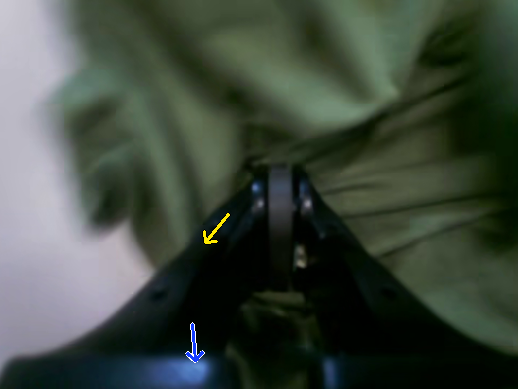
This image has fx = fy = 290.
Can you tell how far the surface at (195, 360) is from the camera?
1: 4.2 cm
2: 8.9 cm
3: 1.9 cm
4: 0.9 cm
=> 1
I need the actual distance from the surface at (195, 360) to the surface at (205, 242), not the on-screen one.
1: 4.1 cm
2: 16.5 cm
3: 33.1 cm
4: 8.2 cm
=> 1
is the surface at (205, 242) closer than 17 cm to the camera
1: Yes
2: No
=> 1
